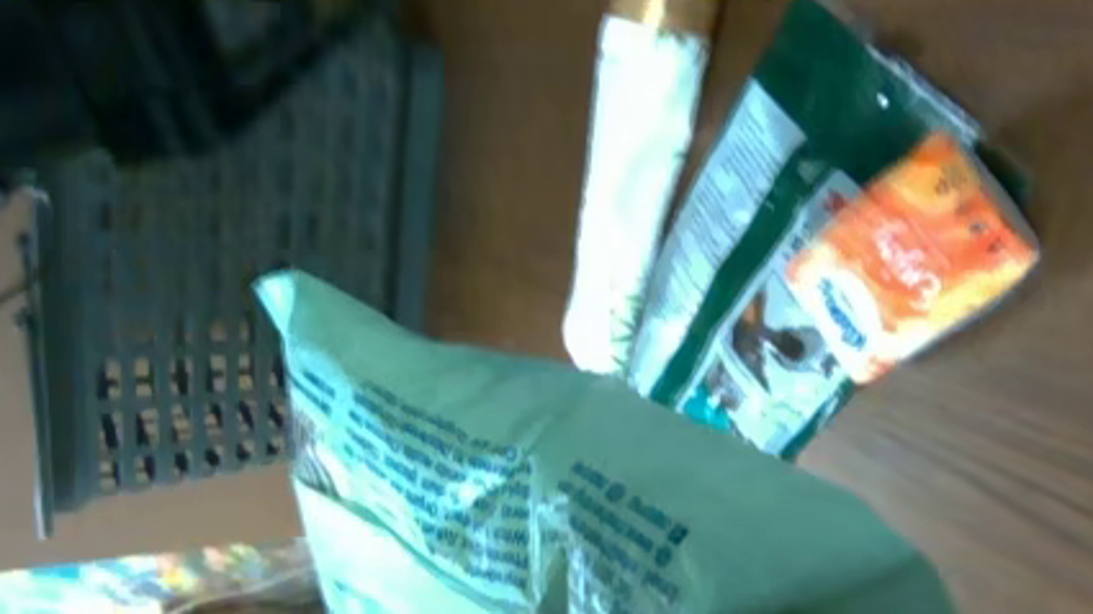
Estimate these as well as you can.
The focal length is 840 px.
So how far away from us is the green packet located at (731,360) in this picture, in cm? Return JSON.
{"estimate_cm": 37.0}
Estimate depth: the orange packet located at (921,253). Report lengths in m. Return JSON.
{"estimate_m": 0.275}
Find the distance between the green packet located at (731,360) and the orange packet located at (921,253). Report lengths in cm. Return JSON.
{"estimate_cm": 11.2}
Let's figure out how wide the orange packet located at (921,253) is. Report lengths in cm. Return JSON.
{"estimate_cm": 7.6}
